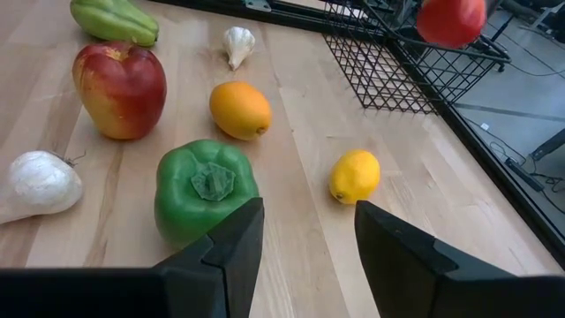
end effector to the lemon at (356,171) axial: 172 millimeters
tool tip to the green pepper at (207,185): 105 millimeters
lateral move to align with the lemon at (356,171): right by 62 millimeters
